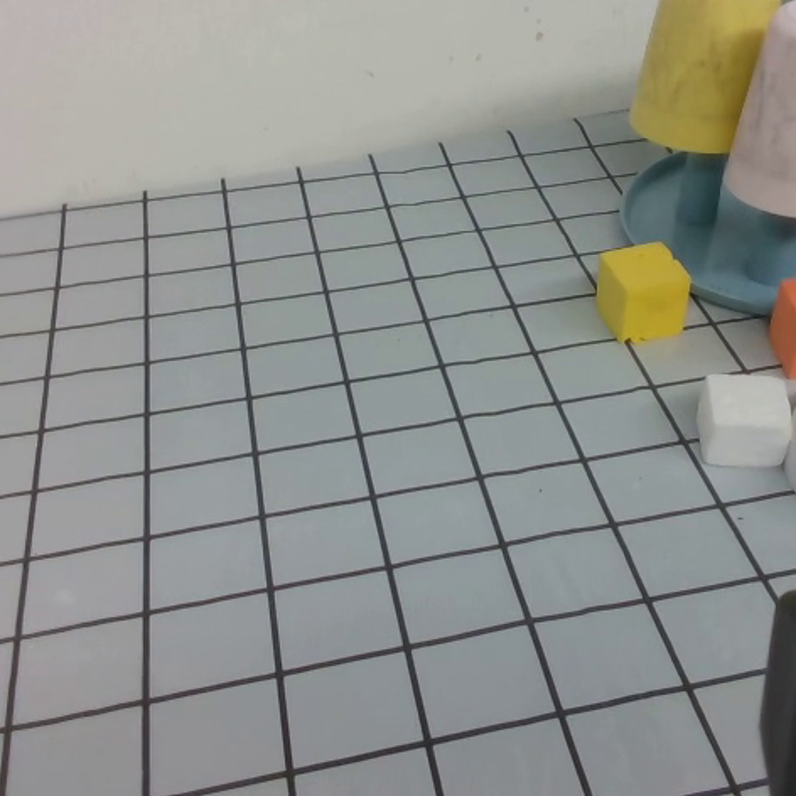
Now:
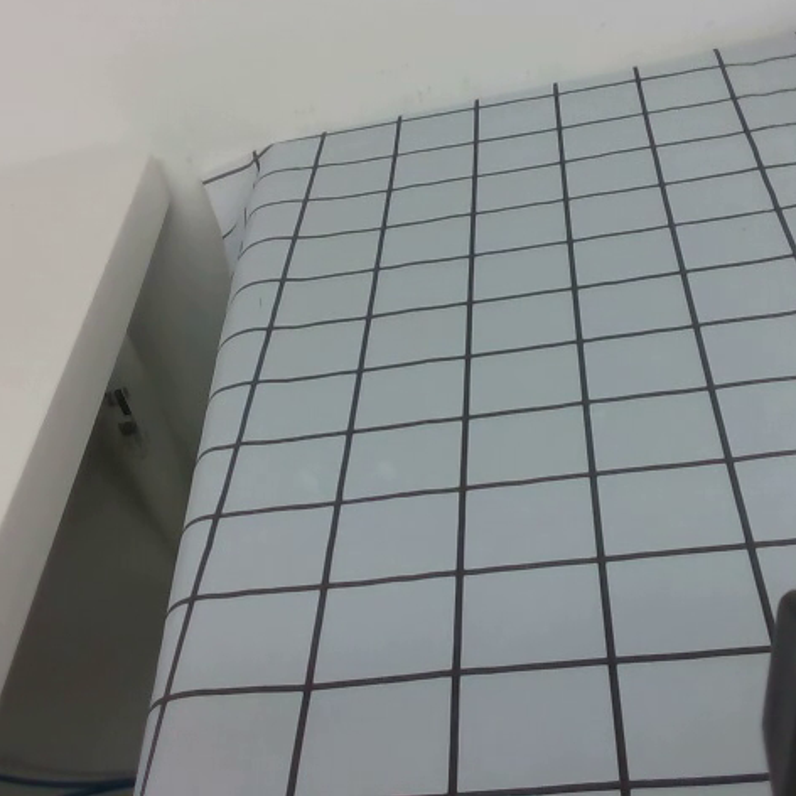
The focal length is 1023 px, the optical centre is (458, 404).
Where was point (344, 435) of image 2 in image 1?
[21, 564]
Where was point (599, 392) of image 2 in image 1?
[274, 505]
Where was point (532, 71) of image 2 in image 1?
[199, 166]
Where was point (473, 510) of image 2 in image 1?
[157, 634]
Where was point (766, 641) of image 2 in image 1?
[420, 736]
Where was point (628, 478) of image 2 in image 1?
[303, 590]
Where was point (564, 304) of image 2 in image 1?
[239, 415]
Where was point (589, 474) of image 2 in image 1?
[267, 589]
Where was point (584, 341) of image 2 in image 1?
[259, 453]
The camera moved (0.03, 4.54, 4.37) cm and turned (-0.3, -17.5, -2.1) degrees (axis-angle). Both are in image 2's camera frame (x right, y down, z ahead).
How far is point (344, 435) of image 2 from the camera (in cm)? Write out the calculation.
Same point in image 1: (21, 564)
Lens distortion: small
With the camera's turn undone = (21, 564) rotated by (0.3, 17.5, 2.1) degrees = (352, 537)
Shift in y = 537 − 435 = 102 px
Pixels from centre = 537 − 404 = 133 px
Depth = (focal length × move down − pixels from centre × move ahead) / shift = (1023 × 4.54 − 133 × 4.37) / 102 = (4644.42 − 581.21) / 102 = 4063.21 / 102 = 39.8 cm
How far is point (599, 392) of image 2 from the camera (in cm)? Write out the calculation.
Same point in image 1: (274, 505)
Lens distortion: small
With the camera's turn undone = (274, 505) rotated by (0.3, 17.5, 2.1) degrees = (586, 498)
Shift in y = 498 − 392 = 106 px
Pixels from centre = 498 − 404 = 94 px
Depth = (focal length × move down − pixels from centre × move ahead) / shift = (1023 × 4.54 − 94 × 4.37) / 106 = (4644.42 − 410.78) / 106 = 4233.64 / 106 = 39.9 cm
